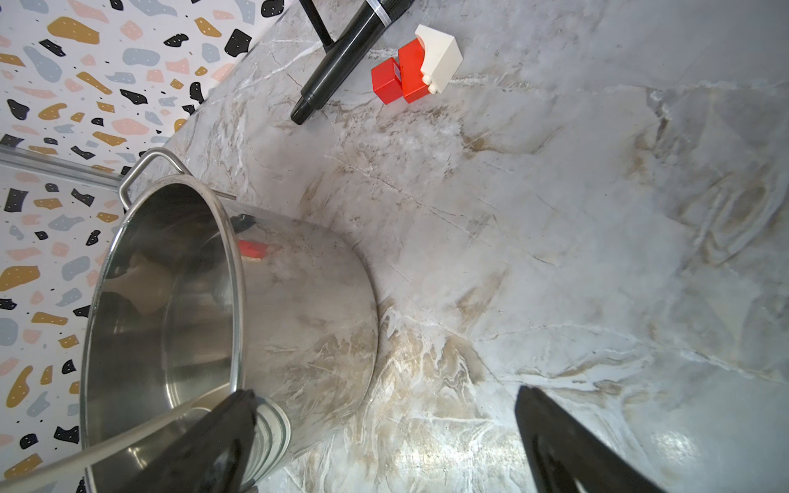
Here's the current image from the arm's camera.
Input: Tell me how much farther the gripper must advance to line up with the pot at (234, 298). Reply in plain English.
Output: 68 mm.
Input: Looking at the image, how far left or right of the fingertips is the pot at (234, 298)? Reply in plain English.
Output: From here, 91 mm to the left.
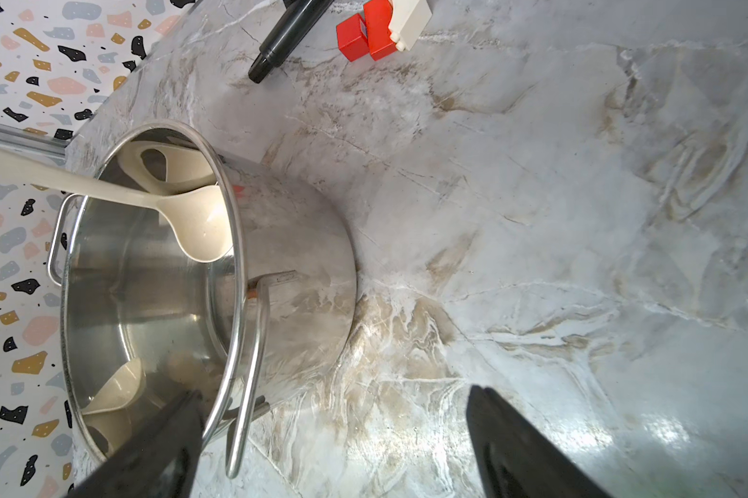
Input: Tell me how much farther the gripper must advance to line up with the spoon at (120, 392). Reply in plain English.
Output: 146 mm.
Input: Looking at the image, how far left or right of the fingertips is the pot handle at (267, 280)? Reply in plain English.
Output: From here, 48 mm to the left.
